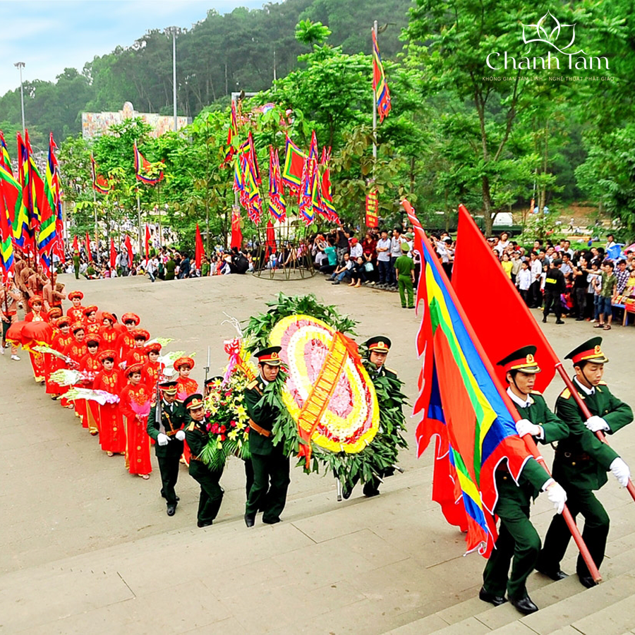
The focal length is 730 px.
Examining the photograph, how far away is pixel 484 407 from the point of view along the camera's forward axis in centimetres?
458

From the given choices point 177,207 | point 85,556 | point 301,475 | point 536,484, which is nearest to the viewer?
point 536,484

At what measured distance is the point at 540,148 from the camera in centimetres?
3828

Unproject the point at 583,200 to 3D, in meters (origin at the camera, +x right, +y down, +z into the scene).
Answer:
(19.63, -8.66, 53.91)

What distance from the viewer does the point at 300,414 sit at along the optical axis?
5.90m

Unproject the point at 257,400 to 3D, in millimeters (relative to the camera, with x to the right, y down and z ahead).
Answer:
(-492, 676, 5965)

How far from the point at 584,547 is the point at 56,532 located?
488 centimetres

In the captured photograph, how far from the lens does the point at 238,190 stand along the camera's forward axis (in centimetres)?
2120

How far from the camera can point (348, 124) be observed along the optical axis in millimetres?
24219

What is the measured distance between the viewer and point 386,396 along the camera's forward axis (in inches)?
247

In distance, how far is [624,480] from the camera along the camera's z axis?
4.64 metres

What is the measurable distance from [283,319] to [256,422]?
0.92 metres

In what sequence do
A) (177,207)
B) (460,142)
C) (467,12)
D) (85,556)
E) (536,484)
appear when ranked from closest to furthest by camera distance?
(536,484) < (85,556) < (467,12) < (460,142) < (177,207)

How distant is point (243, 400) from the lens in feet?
20.4

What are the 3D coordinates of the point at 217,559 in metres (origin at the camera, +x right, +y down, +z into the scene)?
(-0.72, 1.75, 5.27)

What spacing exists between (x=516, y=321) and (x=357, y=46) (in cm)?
6509

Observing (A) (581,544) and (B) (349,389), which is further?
(B) (349,389)

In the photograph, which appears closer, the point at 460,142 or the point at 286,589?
the point at 286,589

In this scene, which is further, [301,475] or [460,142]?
[460,142]

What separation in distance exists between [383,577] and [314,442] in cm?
127

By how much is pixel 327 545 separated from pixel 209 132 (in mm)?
24636

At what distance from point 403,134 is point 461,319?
65.3ft

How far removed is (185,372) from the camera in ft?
24.8
